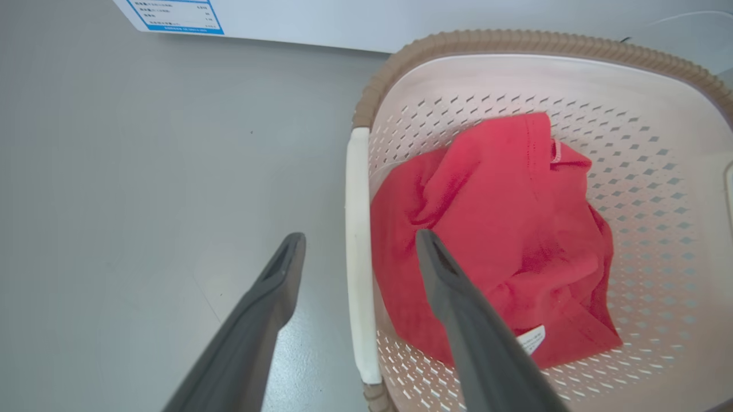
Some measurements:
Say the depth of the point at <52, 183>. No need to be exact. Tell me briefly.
It's 183 mm away.
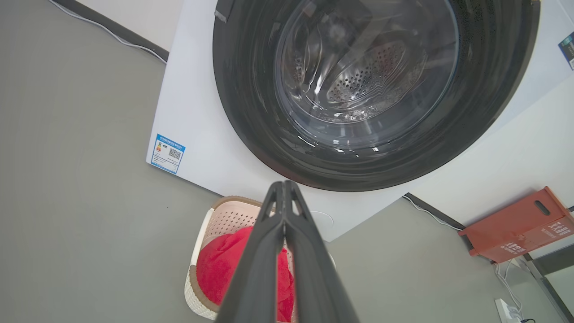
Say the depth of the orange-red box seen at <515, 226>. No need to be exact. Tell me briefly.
It's 1013 mm away.
